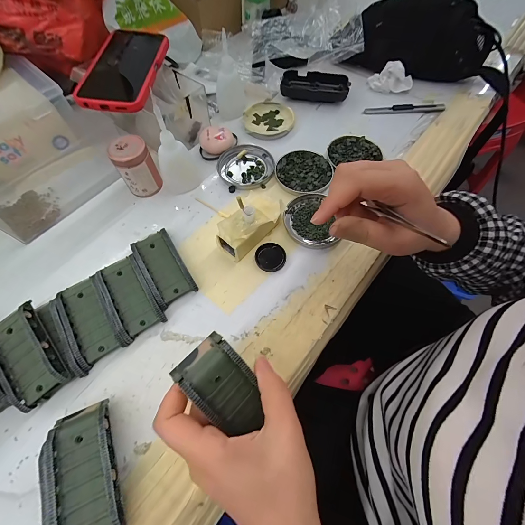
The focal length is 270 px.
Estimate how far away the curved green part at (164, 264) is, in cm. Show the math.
Edges: (146, 238), (179, 297)
True span ≈ 7.8 cm
Apparent span = sqrt((179 - 146)^2 + (297 - 238)^2) = 68 px
Distance from the camera = focal length * true span / apparent span = 270 * 7.8 / 68 = 31.0 cm
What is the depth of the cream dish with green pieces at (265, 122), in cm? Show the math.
Edges: (242, 120), (295, 120)
True span ≈ 8.3 cm
Apparent span = 295 - 242 = 53 px
Distance from the camera = focal length * true span / apparent span = 270 * 8.3 / 53 = 42.3 cm
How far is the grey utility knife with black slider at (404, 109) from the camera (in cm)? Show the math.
Edges: (363, 110), (445, 107)
True span ≈ 13.3 cm
Apparent span = sqrt((445 - 363)^2 + (110 - 107)^2) = 82 px
Distance from the camera = focal length * true span / apparent span = 270 * 13.3 / 82 = 43.8 cm
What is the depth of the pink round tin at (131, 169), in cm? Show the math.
Edges: (118, 137), (156, 194)
True span ≈ 8.6 cm
Apparent span = sqrt((156 - 118)^2 + (194 - 137)^2) = 69 px
Distance from the camera = focal length * true span / apparent span = 270 * 8.6 / 69 = 33.7 cm
